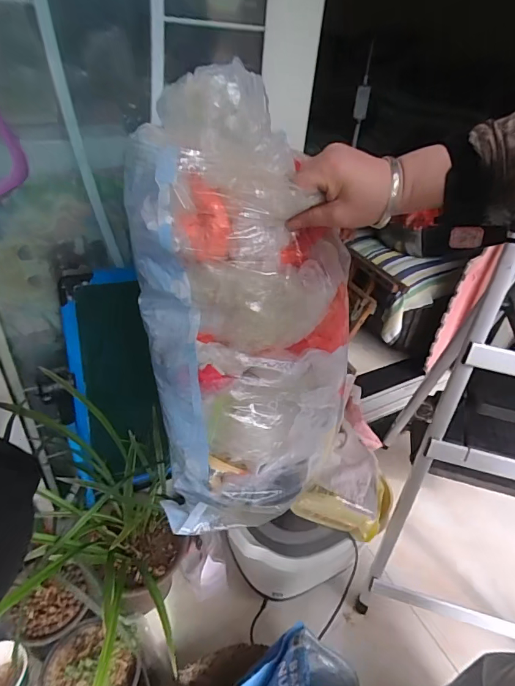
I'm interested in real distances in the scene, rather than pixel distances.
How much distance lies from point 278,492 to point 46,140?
56.0cm

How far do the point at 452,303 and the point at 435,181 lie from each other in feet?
3.914

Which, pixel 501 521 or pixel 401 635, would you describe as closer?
pixel 401 635

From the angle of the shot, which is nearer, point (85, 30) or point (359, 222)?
point (359, 222)

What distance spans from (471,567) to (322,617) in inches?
16.66

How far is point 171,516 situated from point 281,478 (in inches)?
5.21

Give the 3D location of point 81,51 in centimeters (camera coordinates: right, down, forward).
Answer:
(-29.6, -49.0, 70.0)

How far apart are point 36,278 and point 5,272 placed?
0.047 metres

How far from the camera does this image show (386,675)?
899 mm

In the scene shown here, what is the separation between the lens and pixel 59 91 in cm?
55.1

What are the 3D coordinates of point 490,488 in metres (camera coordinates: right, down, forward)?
(0.586, 0.367, 1.050)

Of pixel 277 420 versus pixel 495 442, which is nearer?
pixel 277 420

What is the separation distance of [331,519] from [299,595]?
27.8 cm

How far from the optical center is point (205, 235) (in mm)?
381

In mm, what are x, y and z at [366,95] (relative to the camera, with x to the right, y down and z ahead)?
(565, -1284, 2159)

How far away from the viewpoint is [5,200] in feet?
1.945

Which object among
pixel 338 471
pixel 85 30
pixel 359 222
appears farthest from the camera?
pixel 338 471

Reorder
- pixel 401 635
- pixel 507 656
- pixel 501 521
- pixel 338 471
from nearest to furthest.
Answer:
pixel 507 656, pixel 338 471, pixel 401 635, pixel 501 521

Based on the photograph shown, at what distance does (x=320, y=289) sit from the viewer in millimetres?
442

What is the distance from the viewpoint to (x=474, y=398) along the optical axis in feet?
2.483

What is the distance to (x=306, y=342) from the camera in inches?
17.96

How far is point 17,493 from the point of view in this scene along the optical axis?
37.5 cm

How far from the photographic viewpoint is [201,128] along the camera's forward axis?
0.372 m
